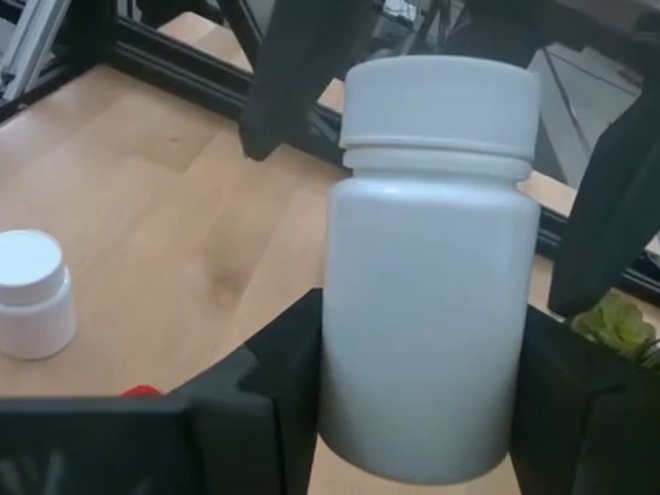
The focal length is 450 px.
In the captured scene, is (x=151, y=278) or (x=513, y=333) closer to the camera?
(x=513, y=333)

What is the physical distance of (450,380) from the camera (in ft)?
0.232

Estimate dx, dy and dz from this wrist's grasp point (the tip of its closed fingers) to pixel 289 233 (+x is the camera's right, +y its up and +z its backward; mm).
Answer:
(-52, 31, -280)

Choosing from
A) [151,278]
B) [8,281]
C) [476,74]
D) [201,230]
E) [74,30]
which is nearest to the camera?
[476,74]

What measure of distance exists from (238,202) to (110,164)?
0.351ft

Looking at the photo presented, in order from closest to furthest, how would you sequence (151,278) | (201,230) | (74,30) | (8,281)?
1. (8,281)
2. (151,278)
3. (201,230)
4. (74,30)

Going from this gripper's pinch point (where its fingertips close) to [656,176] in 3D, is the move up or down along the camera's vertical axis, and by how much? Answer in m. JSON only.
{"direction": "up", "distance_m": 0.032}

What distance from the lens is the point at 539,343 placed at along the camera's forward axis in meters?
0.075

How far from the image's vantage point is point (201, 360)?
0.949ft

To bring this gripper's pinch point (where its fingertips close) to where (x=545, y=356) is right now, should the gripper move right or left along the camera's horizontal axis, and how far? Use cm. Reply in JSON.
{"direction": "right", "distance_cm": 1.8}

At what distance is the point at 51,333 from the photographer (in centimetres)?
25.1

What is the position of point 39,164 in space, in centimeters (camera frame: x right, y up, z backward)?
(-22.4, 6.4, -35.4)

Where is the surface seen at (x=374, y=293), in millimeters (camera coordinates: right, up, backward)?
(7, -7, -72)

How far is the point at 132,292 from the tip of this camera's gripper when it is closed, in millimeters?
250

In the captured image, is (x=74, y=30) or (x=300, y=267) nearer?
(x=300, y=267)

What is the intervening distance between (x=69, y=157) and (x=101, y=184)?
3.9 cm

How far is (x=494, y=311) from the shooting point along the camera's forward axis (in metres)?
0.070

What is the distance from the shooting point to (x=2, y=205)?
1.051 ft

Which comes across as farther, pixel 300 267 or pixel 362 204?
pixel 300 267

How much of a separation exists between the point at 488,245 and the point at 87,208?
34.3 centimetres

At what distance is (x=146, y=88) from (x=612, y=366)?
490 millimetres

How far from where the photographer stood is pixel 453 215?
0.065 metres

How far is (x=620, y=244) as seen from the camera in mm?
83

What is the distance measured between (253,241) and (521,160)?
31.4 cm

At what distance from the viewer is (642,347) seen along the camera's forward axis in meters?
0.293

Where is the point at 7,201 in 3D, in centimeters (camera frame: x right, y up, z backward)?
(-22.6, 3.2, -32.4)
